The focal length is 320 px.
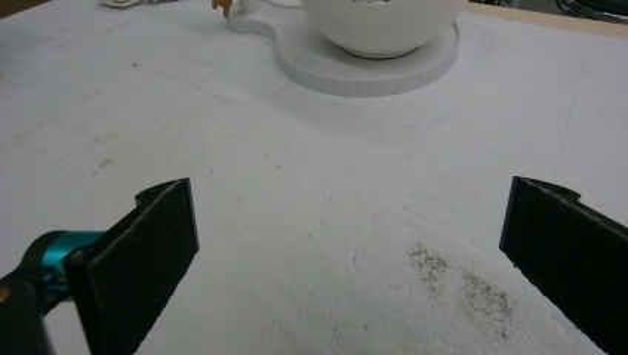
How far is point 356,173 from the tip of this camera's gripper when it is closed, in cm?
9.2

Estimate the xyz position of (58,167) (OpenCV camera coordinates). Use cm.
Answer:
(-18.5, -0.7, 23.2)

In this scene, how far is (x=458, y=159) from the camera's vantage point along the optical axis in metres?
0.203

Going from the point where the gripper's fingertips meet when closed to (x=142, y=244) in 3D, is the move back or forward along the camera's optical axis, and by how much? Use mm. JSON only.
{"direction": "back", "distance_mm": 45}

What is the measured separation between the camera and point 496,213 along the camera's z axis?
175 mm

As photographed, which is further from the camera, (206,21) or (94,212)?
(206,21)

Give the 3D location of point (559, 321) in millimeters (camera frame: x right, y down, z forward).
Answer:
(106, 62, 137)

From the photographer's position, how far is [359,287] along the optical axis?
0.155 metres

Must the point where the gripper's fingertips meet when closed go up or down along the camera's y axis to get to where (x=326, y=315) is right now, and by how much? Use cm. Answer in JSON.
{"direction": "down", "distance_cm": 5.7}

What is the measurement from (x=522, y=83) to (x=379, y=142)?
0.130 m

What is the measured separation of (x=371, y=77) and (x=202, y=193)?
0.150 meters

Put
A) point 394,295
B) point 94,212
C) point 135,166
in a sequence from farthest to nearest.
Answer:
point 135,166
point 94,212
point 394,295

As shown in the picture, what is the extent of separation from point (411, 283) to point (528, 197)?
83mm

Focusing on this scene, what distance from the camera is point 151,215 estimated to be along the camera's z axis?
0.233ft

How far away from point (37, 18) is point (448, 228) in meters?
0.578

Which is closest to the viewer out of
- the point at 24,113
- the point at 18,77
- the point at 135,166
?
the point at 135,166

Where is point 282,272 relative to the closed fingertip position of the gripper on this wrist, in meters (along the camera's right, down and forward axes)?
(-0.025, 0.042, 0.051)

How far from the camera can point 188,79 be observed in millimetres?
297

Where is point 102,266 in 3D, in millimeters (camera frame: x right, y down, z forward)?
(-37, 16, 56)

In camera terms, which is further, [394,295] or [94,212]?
[94,212]

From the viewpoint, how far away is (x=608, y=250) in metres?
0.065

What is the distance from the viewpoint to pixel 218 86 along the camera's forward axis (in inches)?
11.16

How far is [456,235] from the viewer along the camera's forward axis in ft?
0.551

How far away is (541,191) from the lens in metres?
0.081

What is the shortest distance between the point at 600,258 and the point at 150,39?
1.385 ft

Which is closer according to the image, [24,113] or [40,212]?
[40,212]

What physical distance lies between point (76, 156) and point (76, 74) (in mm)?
137
